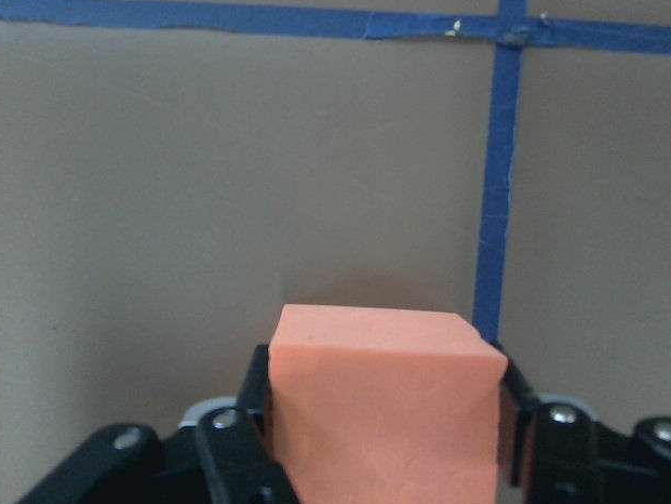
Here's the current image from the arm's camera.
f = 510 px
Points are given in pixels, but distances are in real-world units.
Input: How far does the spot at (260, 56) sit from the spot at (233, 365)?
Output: 11.0cm
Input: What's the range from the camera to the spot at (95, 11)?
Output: 17.5cm
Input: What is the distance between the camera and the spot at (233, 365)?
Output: 18.5cm
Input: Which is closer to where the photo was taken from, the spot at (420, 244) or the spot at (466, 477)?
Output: The spot at (466, 477)
